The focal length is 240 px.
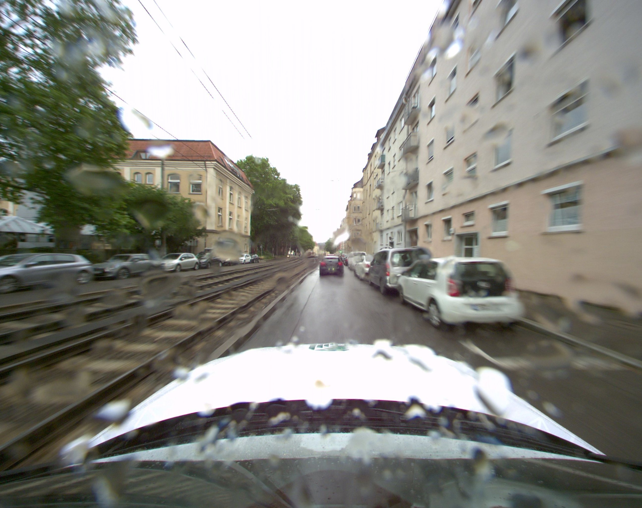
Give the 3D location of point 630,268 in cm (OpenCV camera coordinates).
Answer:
(691, 36, 545)

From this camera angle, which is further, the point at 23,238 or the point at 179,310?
the point at 23,238

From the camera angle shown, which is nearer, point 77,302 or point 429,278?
point 429,278

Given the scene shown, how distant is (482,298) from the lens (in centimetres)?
461

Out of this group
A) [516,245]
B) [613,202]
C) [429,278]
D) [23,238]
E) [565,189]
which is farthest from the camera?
[23,238]

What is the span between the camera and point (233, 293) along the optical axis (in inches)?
363

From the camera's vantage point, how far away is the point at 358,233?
63.4m

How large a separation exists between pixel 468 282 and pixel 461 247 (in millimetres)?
9282

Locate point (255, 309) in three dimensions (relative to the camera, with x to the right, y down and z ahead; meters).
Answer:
(-1.94, 1.56, 6.68)

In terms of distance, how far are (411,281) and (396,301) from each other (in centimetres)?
153

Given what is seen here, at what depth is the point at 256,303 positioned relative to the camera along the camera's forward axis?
25.1 ft

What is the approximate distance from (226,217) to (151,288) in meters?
30.5

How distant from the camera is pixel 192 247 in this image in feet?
109

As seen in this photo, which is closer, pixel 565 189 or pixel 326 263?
pixel 565 189

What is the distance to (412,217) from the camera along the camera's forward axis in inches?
733

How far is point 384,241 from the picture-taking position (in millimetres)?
29660

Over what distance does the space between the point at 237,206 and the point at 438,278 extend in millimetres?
42005

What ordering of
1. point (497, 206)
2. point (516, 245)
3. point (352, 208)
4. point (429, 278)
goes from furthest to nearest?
1. point (352, 208)
2. point (497, 206)
3. point (516, 245)
4. point (429, 278)

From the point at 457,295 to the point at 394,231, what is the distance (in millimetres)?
21020

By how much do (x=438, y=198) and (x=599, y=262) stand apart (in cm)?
982

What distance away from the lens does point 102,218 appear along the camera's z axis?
579 inches

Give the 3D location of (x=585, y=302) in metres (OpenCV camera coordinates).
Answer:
(6.88, 1.29, 6.36)

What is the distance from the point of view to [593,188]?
20.5 feet
